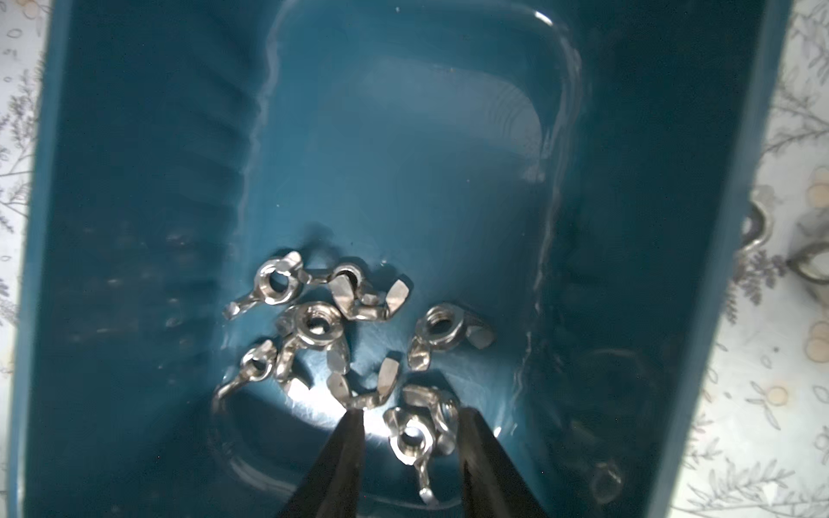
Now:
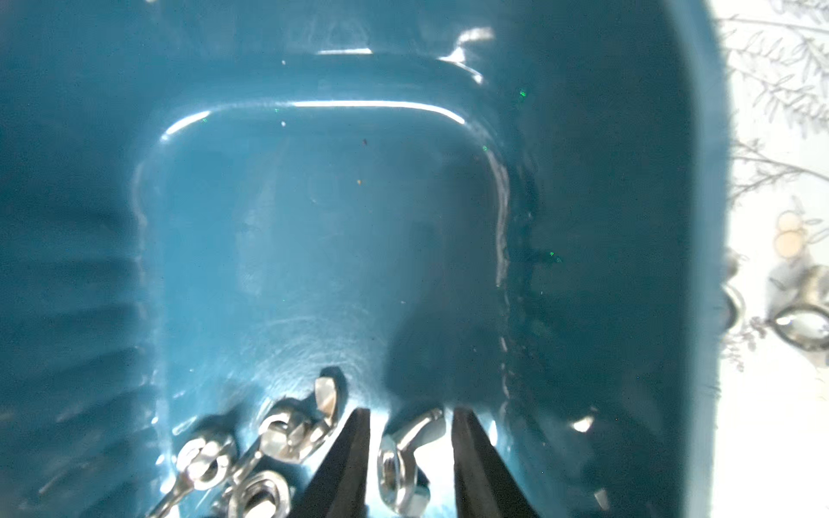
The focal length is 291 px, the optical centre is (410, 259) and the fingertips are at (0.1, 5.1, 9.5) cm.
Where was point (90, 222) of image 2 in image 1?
[234, 50]
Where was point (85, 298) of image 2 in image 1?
[221, 113]
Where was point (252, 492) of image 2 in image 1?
[311, 316]
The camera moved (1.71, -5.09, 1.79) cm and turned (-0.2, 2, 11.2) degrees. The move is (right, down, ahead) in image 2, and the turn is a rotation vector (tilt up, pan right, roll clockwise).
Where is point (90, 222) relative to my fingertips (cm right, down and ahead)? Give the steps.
Same point in image 1: (234, 50)
Lens distortion: small, but non-square pixels can throw off triangulation
Estimated depth ≈ 9.5 cm
Right of the camera = (x - centre x) * depth / focal length = (90 - 410) * 9.5 / 291 = -10.4 cm
Down from the camera = (y - centre y) * depth / focal length = (222 - 259) * 9.5 / 291 = -1.2 cm
Offset = (right, down, depth) - fingertips = (-10.4, -1.2, 9.5) - (0.1, 5.1, 9.5) = (-10.5, -6.3, 0.0) cm
If I closed now, would that point be between the fingertips? no
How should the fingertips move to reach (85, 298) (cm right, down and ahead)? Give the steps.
Same point in image 1: (221, 113)
Lens distortion: small, but non-square pixels can throw off triangulation
Estimated depth ≈ 9.4 cm
Right of the camera = (x - centre x) * depth / focal length = (85 - 410) * 9.4 / 291 = -10.5 cm
Down from the camera = (y - centre y) * depth / focal length = (298 - 259) * 9.4 / 291 = 1.3 cm
Offset = (right, down, depth) - fingertips = (-10.5, 1.3, 9.4) - (0.1, 5.1, 9.5) = (-10.6, -3.8, -0.1) cm
If I closed now, would that point be between the fingertips? no
